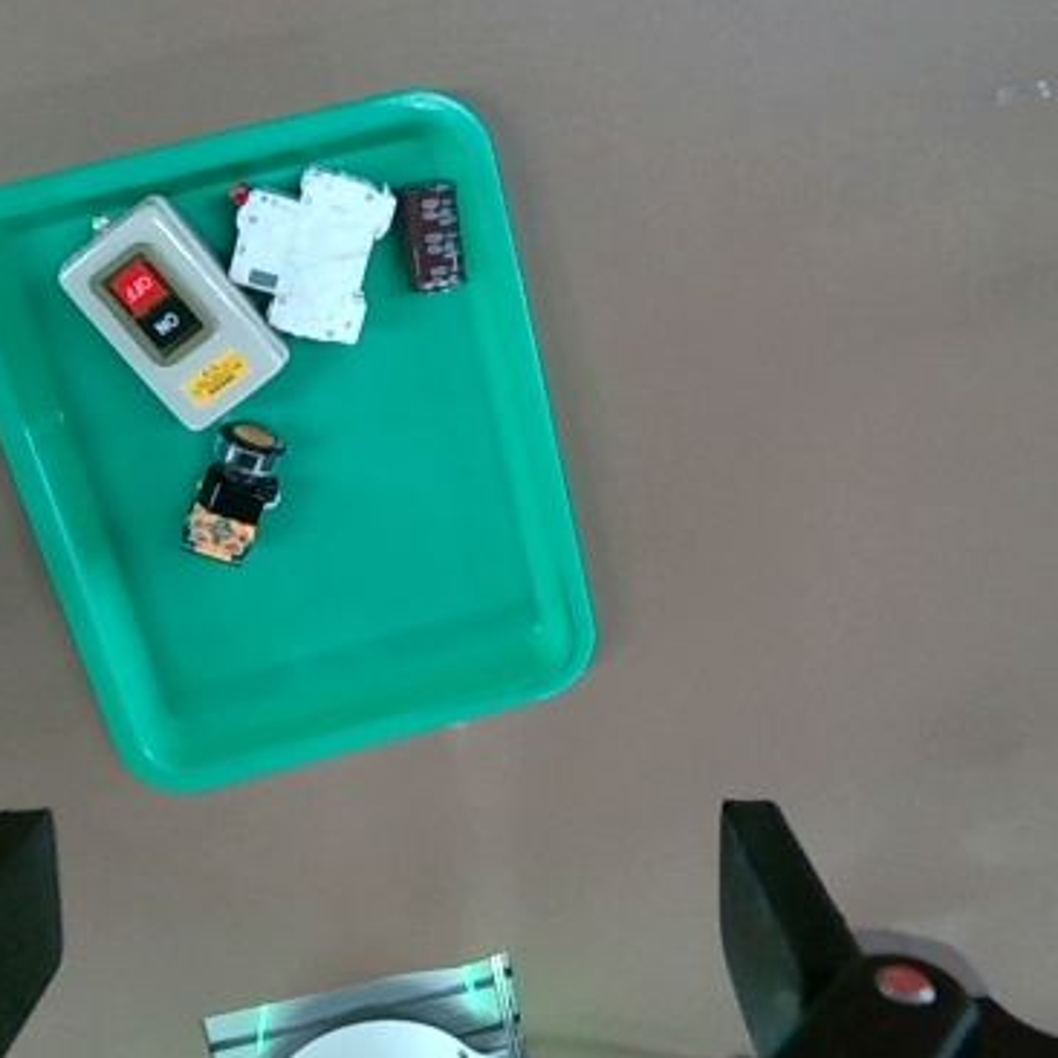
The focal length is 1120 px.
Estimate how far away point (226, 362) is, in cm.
52.3
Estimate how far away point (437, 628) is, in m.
0.629
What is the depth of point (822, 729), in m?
0.690
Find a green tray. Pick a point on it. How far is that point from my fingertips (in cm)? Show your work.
Where the fingertips would meet: pixel (395, 826), depth ≈ 16.4 cm
Green tray: pixel (409, 594), depth ≈ 62.0 cm
Forward = object depth - fingertip depth = 62.0 - 16.4 = 45.6 cm
Right of the fingertips ≈ -2.1 cm
Down from the fingertips ≈ 4.3 cm
Distance = √(forward² + right² + down²) = √(45.6² + (-2.1)² + 4.3²) = 45.9 cm
